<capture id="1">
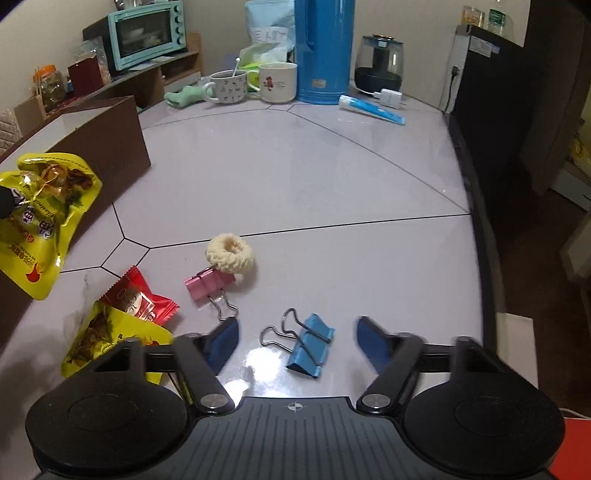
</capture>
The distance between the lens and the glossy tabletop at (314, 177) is 34 cm.
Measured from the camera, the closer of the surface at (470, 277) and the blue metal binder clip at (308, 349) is the blue metal binder clip at (308, 349).
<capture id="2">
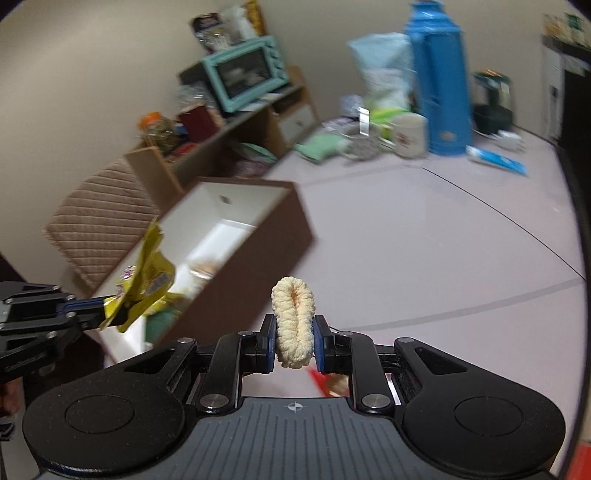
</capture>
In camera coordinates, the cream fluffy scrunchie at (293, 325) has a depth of 13 cm.
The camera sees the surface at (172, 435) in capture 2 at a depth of 4 cm.
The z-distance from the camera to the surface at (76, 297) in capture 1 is 22 cm.
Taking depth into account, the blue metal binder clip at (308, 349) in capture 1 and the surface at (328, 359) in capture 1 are 2 cm apart.
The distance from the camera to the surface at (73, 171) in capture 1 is 14 cm.
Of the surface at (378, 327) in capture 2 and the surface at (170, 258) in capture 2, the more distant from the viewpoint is the surface at (170, 258) in capture 2.
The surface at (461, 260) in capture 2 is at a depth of 34 cm.
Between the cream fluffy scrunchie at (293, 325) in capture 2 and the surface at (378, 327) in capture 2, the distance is 22 cm.
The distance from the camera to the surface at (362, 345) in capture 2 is 9 cm.
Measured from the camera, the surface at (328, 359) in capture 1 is 20 cm away.
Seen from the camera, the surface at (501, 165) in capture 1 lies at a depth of 72 cm.
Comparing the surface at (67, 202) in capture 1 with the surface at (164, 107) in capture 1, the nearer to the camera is the surface at (67, 202) in capture 1.
